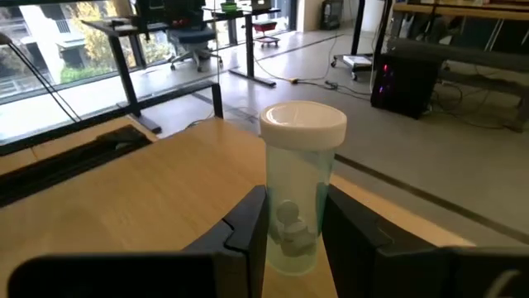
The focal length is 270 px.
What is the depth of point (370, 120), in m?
2.331
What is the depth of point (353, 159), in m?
1.875
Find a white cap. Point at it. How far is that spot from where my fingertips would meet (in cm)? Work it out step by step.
Where the fingertips would meet: pixel (296, 195), depth ≈ 10.9 cm
White cap: pixel (303, 125), depth ≈ 7.5 cm
Forward = object depth - fingertip depth = 7.5 - 10.9 = -3.4 cm
Right of the fingertips ≈ -0.1 cm
Down from the fingertips ≈ -2.5 cm
Straight-line distance = √(forward² + right² + down²) = √((-3.4)² + (-0.1)² + (-2.5)²) = 4.2 cm
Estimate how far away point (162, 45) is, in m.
3.484
